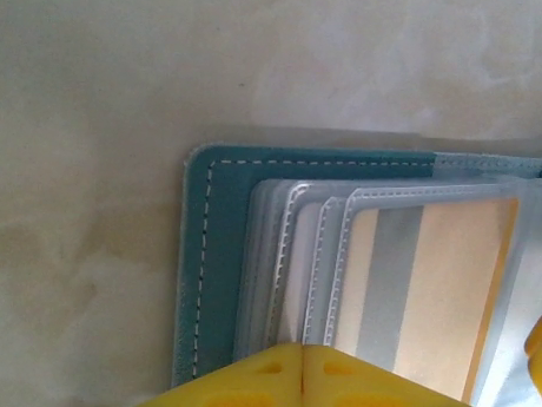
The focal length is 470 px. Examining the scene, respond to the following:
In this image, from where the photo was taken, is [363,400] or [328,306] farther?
[328,306]

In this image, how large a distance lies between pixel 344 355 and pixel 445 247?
4.2 cm

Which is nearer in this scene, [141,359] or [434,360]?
[141,359]

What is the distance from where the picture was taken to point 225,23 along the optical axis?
0.077m

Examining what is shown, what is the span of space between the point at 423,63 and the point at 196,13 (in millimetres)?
53

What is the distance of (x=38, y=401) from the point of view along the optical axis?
8.3 centimetres

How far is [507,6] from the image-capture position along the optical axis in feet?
0.351

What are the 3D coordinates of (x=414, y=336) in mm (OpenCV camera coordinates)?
(35, 33, 112)

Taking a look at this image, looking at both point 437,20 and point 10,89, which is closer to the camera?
point 10,89

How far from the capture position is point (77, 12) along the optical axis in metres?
0.067

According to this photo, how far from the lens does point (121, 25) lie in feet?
0.229

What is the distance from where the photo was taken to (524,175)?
13.1 cm

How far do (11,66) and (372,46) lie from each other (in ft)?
0.209

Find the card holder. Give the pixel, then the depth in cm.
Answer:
(210, 266), 8.8 cm

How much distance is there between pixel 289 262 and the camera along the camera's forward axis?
0.283ft

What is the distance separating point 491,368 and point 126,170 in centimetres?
12.2

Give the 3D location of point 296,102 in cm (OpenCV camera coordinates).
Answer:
(0.5, -1.9, 8.8)

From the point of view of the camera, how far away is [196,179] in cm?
8.2
